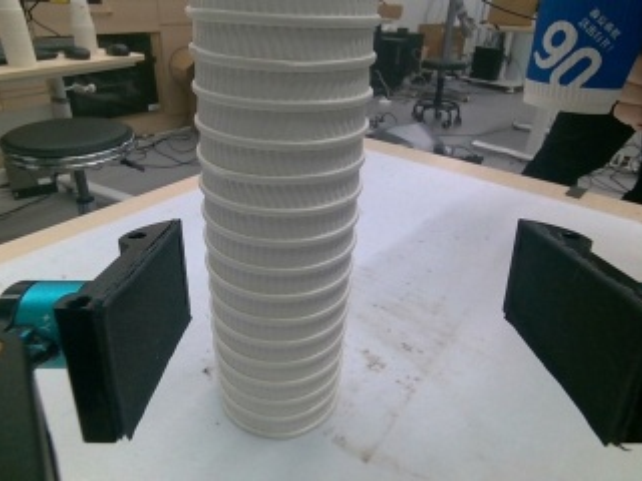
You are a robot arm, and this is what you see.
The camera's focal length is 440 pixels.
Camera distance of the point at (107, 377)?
Roughly 2.7 inches from the viewpoint.
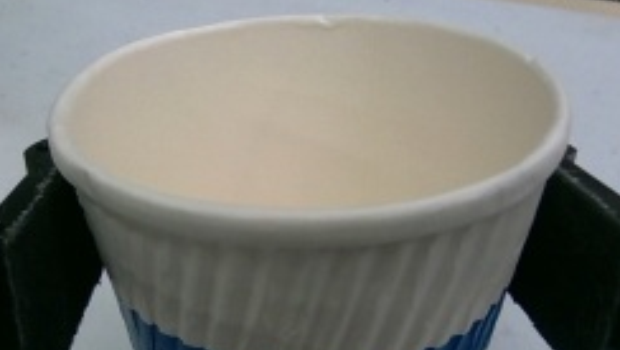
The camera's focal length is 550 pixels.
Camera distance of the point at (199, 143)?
Roughly 4.0 inches from the viewpoint.
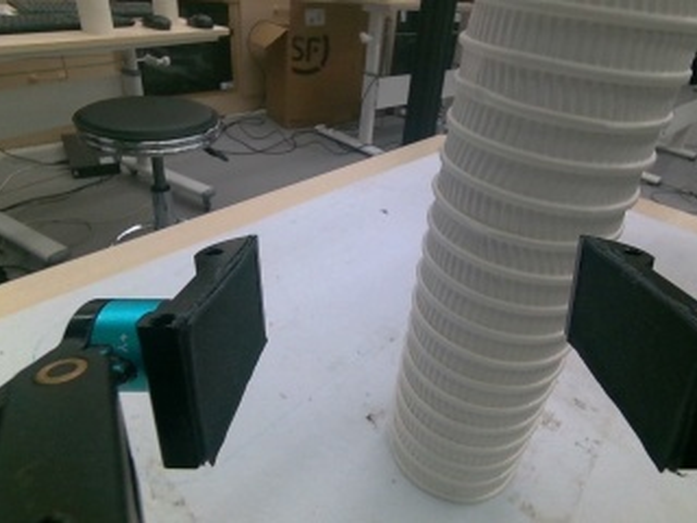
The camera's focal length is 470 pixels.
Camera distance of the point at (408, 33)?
Roughly 88.9 inches from the viewpoint.
